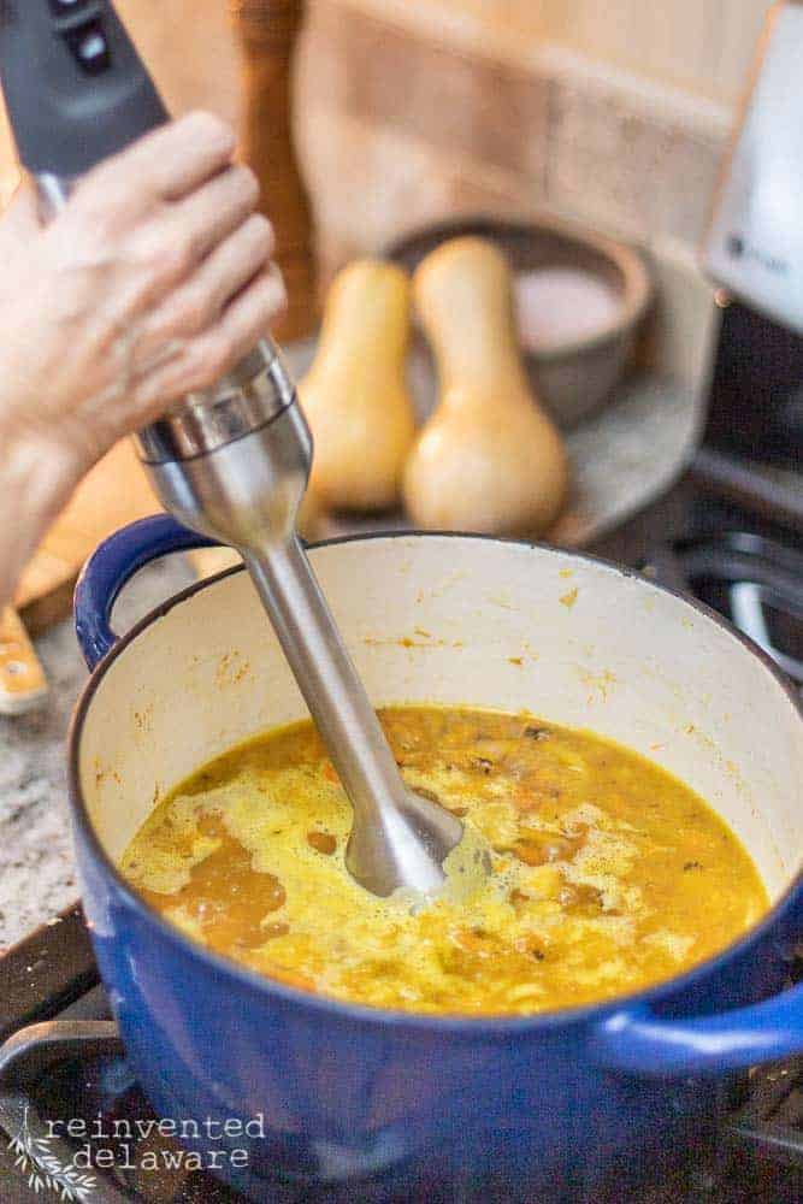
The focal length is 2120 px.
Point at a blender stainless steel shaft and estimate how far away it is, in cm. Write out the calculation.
Position in the image: (254, 511)
Endpoints: (49, 173), (423, 890)
Size in the image = sqrt((423 - 49)^2 + (890 - 173)^2) = 809 px
True size: about 29.8 cm
Depth = focal length * true size / size in the image = 2120 * 29.8 / 809 = 78.1 cm
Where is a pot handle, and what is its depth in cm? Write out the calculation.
Position in the image: (119, 573)
Endpoints: (76, 633), (169, 515)
Size in the image = sqrt((169 - 76)^2 + (633 - 515)^2) = 150 px
True size: about 6.2 cm
Depth = focal length * true size / size in the image = 2120 * 6.2 / 150 = 87.6 cm
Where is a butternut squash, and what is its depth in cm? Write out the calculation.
Position in the image: (480, 406)
Endpoints: (459, 240), (495, 531)
Size in the image = sqrt((495 - 459)^2 + (531 - 240)^2) = 293 px
True size: about 15.9 cm
Depth = focal length * true size / size in the image = 2120 * 15.9 / 293 = 115.0 cm
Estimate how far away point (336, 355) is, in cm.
119.7
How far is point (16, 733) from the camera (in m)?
1.031
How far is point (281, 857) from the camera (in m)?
0.884
